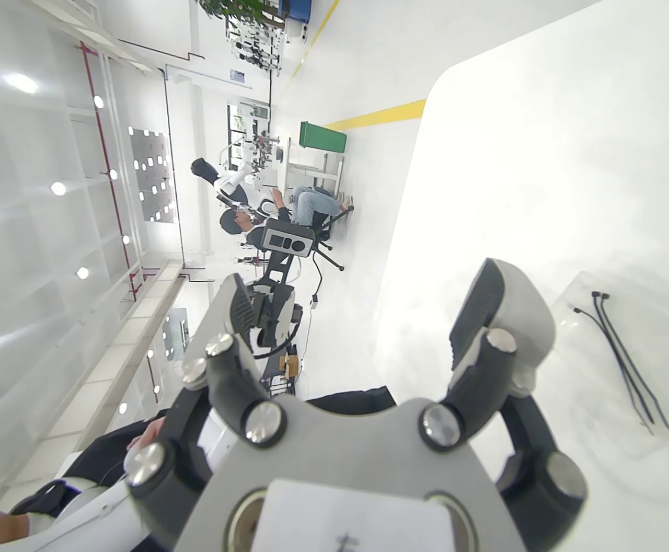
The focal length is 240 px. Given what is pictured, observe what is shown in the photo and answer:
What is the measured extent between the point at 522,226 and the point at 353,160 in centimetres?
234.4

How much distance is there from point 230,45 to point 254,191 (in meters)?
5.286

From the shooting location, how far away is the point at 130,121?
557.2 centimetres

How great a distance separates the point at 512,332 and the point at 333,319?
281.3 centimetres

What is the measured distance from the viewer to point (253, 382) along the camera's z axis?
0.238 feet

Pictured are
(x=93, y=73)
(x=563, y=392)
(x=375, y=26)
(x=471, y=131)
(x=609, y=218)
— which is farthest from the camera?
(x=93, y=73)

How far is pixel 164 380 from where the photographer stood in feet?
17.641

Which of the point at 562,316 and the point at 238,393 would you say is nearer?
the point at 238,393

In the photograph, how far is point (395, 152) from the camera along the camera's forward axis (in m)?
1.692

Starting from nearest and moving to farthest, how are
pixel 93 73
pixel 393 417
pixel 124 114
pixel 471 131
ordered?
1. pixel 393 417
2. pixel 471 131
3. pixel 93 73
4. pixel 124 114

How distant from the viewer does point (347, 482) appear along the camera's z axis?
0.168 ft

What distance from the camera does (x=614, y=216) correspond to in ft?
0.629

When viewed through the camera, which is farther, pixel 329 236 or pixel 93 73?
pixel 93 73

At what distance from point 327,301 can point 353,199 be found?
136.8 centimetres

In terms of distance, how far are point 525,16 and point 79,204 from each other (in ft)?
22.287

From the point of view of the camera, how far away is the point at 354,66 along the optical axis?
7.877 feet

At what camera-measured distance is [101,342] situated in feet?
14.861

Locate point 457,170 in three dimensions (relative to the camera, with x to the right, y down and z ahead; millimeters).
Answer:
(151, -129, 341)

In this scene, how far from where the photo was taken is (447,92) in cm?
36.5

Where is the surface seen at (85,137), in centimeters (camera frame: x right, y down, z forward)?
(-539.6, -242.9, 465.8)

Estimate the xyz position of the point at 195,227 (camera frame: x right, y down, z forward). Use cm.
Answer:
(-430.6, -84.6, 630.1)

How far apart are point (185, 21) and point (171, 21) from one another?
0.275 m

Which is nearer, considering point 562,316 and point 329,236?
point 562,316
